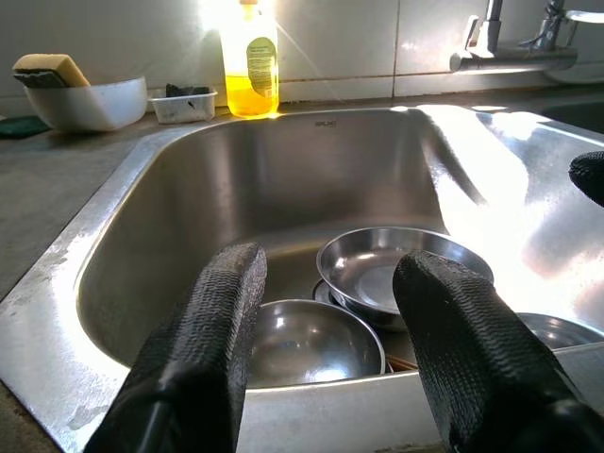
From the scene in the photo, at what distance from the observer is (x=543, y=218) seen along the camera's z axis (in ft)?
1.432

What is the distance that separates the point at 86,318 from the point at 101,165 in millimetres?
228

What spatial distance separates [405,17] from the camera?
1.842 ft

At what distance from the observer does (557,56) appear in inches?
19.73

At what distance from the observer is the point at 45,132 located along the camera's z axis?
0.485m

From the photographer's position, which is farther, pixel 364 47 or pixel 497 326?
pixel 364 47

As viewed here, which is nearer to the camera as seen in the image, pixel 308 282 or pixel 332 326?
pixel 332 326

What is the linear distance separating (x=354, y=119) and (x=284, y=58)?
13.7cm

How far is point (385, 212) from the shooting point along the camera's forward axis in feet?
1.961

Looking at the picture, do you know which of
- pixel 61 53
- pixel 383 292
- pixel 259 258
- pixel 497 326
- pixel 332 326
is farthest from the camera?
pixel 61 53

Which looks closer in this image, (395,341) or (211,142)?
(395,341)

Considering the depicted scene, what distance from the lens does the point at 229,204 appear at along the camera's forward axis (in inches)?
19.85

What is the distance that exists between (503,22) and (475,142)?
227 millimetres

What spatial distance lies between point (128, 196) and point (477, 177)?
0.429 m

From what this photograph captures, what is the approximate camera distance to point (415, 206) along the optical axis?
591mm

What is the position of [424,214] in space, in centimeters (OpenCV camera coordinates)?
(17.9, -1.3, 58.8)

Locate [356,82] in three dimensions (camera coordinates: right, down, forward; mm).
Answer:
(75, -216, 589)

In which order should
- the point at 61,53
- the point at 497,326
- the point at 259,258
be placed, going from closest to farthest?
the point at 497,326 < the point at 259,258 < the point at 61,53

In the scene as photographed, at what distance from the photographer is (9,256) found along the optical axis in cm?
21.7

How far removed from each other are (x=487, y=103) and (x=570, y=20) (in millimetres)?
129

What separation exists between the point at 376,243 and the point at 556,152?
9.08 inches

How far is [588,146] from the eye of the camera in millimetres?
395

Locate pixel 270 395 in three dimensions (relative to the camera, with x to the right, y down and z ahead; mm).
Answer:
(-12, 57, 125)
